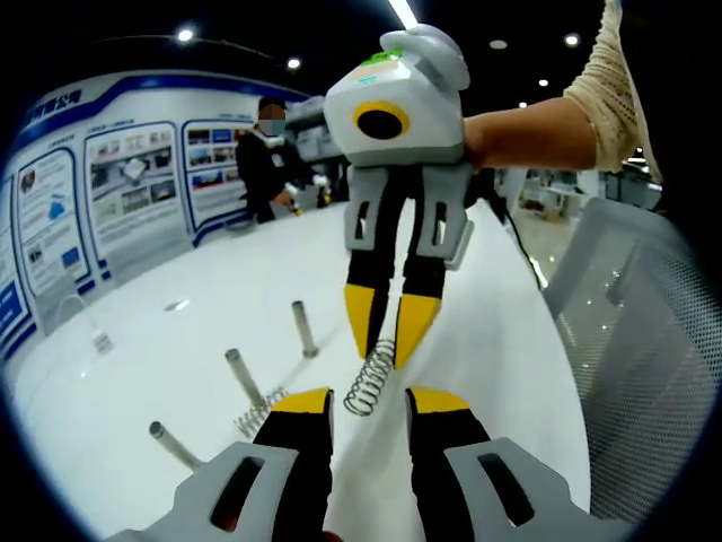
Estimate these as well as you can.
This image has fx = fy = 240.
Question: Distance of the surface at (562, 283) from the lens? Round it.
Answer: 0.25m.

Question: how far away is the surface at (395, 434) from the camera in this shot
Round it.
Answer: 0.14m.

Question: Looking at this photo, what's the depth of the surface at (291, 119)? Round it.
Answer: 2.29m.

Question: Tell me if the surface at (218, 202) is beyond 3.5m from the camera. (Y/N)
Answer: N.

Question: Does the surface at (186, 123) fall at a range of less than 1m from the camera? (Y/N)
Answer: N.

Question: Looking at this photo, is the surface at (433, 356) farther from the camera than the surface at (266, 254)? (Y/N)
Answer: N.

Question: How far is the surface at (218, 202) from the surface at (186, 123)? Round it.
Answer: 0.91m.

